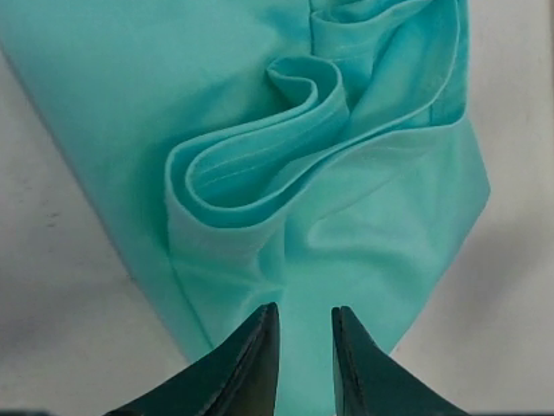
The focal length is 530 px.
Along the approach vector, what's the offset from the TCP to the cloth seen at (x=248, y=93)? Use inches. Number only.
3.8
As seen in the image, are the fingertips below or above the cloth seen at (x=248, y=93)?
below
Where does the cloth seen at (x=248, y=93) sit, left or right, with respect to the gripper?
left
